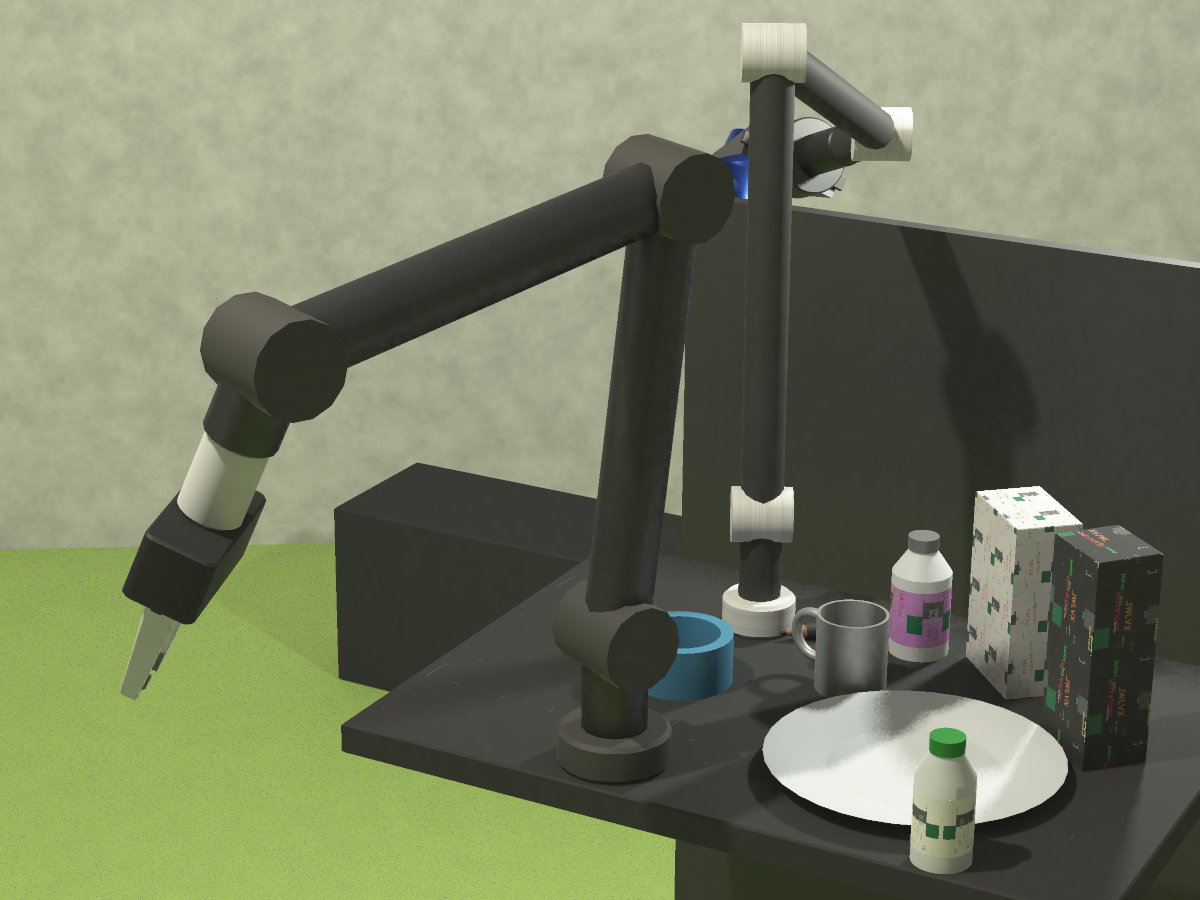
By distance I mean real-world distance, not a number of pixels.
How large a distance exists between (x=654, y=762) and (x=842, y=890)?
0.826m

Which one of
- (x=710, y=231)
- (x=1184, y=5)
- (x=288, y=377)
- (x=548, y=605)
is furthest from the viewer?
(x=1184, y=5)

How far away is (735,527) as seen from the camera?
261.3 centimetres

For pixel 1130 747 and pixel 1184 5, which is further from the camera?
pixel 1184 5

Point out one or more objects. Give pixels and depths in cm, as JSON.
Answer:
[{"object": "box", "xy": [1013, 586], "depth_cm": 247.9}]

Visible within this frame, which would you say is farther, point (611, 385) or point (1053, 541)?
point (1053, 541)

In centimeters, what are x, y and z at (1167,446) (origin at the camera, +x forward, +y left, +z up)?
(275.2, -58.2, 0.4)

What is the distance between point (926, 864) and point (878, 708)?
28.7 cm

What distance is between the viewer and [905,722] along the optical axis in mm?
2456

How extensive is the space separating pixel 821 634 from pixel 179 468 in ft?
9.242

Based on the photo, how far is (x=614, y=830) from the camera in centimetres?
410.6

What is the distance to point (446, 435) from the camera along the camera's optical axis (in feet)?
16.889

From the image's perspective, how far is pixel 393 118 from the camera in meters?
4.932

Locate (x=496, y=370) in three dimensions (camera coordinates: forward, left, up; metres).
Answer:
(5.110, 0.197, 0.152)

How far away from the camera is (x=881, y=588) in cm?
296.5

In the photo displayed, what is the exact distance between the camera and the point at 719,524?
3.042 metres

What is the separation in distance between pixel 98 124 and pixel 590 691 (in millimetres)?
2824

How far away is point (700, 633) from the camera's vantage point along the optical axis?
2578 millimetres
